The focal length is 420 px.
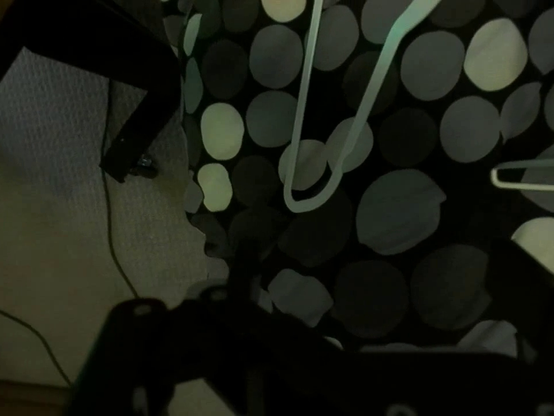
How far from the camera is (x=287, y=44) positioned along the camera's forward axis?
0.390 metres

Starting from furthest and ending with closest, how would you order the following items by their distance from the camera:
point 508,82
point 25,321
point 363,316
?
point 25,321 → point 363,316 → point 508,82

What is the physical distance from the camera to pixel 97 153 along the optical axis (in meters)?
1.265

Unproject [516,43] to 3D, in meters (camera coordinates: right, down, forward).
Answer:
(0.200, -0.137, 0.347)

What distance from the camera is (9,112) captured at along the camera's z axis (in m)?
1.286

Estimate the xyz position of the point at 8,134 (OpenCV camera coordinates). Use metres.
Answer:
(-0.799, -0.219, 1.297)

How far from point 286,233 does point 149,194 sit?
0.920 m

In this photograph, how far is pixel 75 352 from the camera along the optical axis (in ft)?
4.511

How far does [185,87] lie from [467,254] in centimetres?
33.1

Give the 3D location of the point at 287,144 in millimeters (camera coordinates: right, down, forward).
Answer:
(11, -61, 410)

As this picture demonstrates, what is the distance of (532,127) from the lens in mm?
369

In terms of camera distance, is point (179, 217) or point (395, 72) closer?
point (395, 72)

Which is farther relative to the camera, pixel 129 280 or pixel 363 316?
pixel 129 280

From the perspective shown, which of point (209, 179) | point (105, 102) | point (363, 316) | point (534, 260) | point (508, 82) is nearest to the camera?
point (534, 260)

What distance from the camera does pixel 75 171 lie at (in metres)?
1.284

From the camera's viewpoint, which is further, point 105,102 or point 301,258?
point 105,102

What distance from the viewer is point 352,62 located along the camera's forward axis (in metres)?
0.377

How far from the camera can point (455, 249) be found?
0.390 meters

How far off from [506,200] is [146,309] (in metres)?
0.370

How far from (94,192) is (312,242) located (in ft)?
3.429

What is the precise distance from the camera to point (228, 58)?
0.404m

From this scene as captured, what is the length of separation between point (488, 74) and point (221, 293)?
334 millimetres

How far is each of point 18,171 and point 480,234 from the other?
1.345 metres
